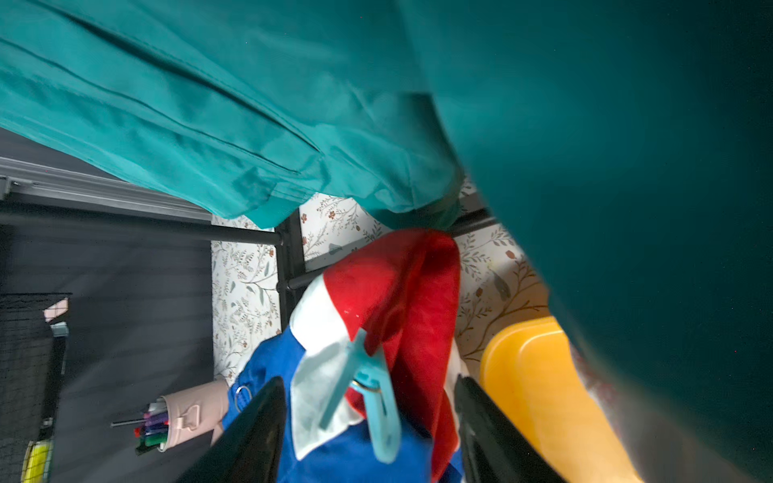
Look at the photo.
| forward TCP travel left to the light-blue clothespin at <379, 401> | 1.6 cm |
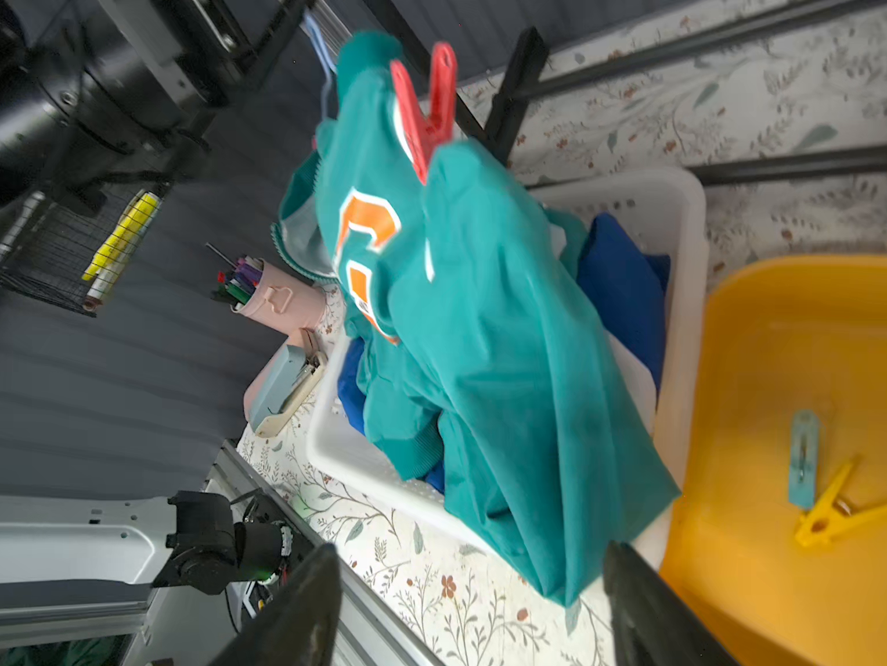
| forward TCP travel left to the yellow clothespin at <844, 512> | 10.6 cm |
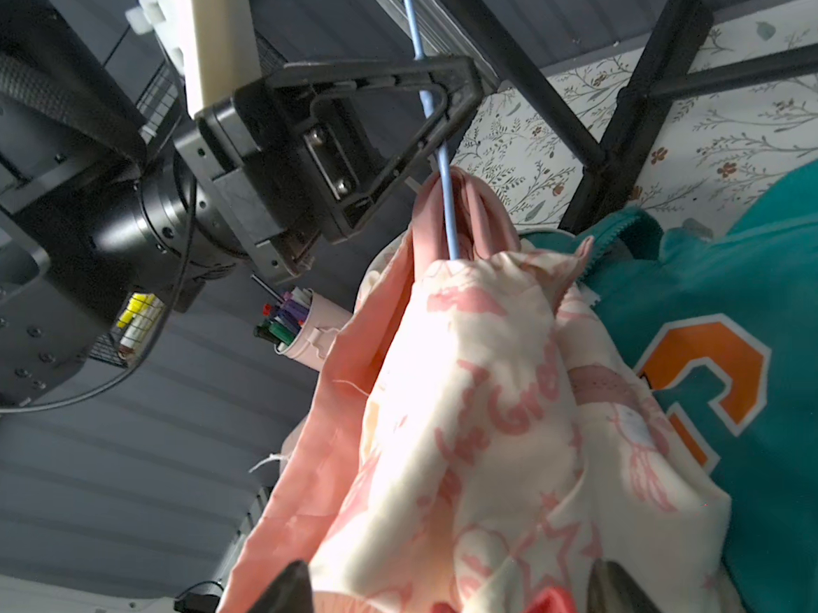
| forward TCP travel left to the cream jacket at <497, 461> | 3.8 cm |
